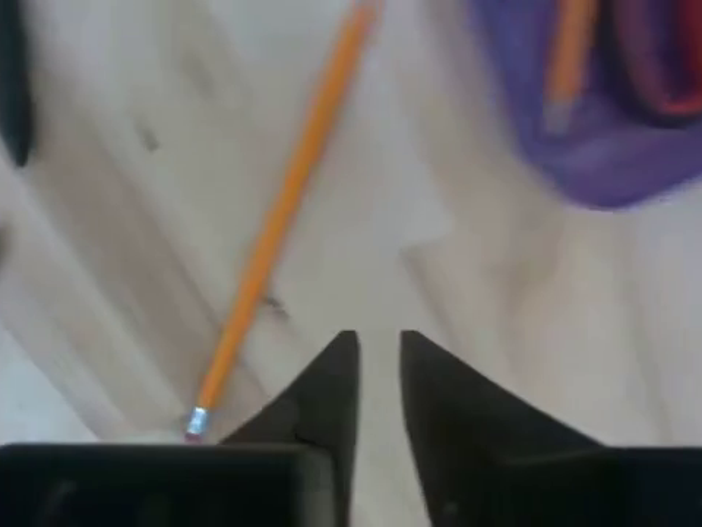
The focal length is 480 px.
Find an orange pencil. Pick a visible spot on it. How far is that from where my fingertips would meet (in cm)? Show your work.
Where the fingertips would meet: pixel (380, 348), depth ≈ 10.9 cm
Orange pencil: pixel (571, 53), depth ≈ 14.5 cm
Forward = object depth − fingertip depth = 14.5 − 10.9 = 3.6 cm
Right of the fingertips ≈ 6.2 cm
Down from the fingertips ≈ -8.4 cm
Total distance = √(forward² + right² + down²) = √(3.6² + 6.2² + (-8.4)²) = 11.0 cm
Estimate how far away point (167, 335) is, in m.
0.188
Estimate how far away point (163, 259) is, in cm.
17.6
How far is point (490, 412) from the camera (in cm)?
6.8
